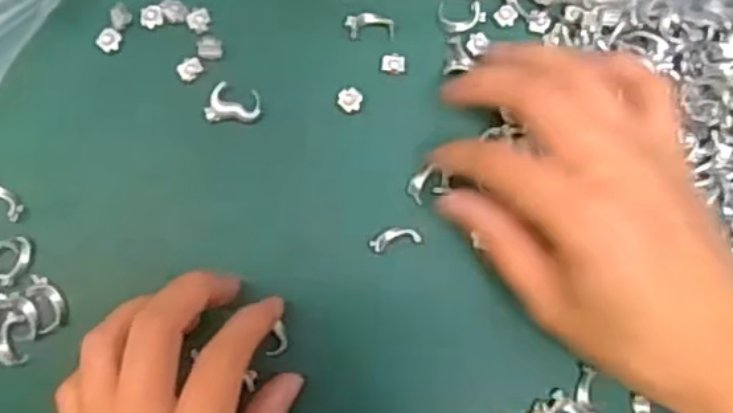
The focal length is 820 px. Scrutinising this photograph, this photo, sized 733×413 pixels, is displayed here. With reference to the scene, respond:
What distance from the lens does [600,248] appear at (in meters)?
0.263

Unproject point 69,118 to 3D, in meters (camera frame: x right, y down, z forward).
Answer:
(-0.118, -0.035, 0.323)

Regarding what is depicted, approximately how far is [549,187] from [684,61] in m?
0.103

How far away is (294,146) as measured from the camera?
1.078 ft

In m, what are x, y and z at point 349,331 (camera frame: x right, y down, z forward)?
(-0.007, 0.049, 0.330)

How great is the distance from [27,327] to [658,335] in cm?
22.5

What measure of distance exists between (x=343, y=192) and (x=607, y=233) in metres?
0.109

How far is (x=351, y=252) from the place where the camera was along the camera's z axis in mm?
329

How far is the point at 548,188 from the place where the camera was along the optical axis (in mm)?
271

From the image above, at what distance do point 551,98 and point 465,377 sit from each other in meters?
0.118

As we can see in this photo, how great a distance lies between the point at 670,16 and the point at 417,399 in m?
0.183

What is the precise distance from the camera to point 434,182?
0.327m

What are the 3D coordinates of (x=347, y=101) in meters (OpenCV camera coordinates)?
(-0.008, -0.043, 0.330)

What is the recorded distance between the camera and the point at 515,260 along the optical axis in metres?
0.291

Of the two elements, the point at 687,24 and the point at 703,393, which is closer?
the point at 703,393

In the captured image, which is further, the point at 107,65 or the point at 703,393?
the point at 107,65

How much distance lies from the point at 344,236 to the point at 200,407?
0.096 metres

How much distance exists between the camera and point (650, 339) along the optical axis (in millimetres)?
265

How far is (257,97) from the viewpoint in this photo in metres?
0.328

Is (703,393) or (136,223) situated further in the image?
(136,223)

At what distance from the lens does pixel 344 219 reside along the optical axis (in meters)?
0.329
